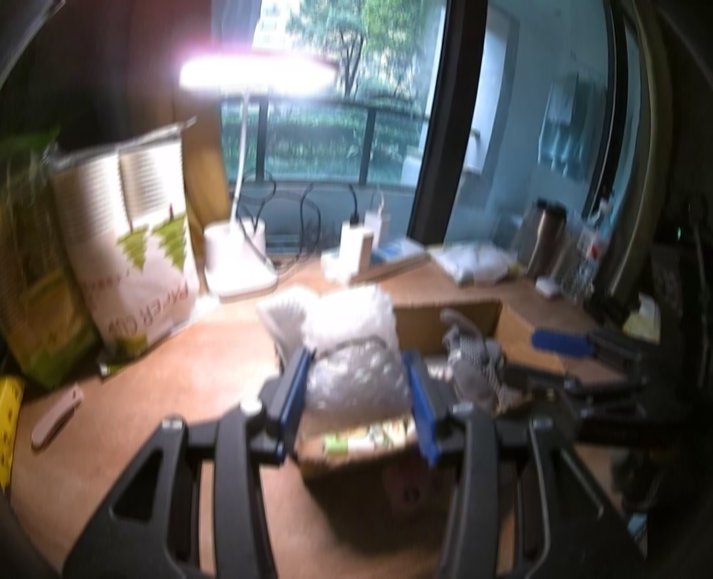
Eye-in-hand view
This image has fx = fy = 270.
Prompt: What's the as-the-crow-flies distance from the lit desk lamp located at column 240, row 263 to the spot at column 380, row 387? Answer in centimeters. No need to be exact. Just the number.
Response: 31

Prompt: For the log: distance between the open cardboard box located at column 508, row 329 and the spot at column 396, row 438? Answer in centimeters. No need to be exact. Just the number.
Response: 20

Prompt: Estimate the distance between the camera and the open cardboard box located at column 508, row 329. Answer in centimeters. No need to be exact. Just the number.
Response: 29

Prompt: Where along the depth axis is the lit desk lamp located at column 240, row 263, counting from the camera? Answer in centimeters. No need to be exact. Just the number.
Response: 36

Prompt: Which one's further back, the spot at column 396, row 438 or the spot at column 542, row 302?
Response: spot at column 542, row 302

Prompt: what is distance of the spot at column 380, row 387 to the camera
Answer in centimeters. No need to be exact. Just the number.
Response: 10

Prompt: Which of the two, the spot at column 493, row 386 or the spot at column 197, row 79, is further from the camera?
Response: spot at column 493, row 386

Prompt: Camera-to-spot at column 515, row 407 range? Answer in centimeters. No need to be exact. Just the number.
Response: 17

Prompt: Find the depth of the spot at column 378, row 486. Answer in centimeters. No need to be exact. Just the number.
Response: 17

